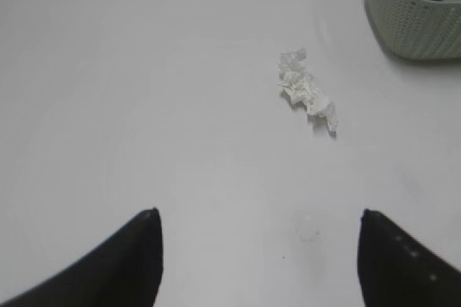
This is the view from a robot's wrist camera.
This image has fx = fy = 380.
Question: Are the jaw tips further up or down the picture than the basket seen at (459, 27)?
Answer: down

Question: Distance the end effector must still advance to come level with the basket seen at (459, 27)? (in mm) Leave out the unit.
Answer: 283

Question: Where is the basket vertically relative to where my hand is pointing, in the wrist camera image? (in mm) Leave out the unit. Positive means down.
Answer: -40

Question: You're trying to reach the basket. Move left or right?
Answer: right

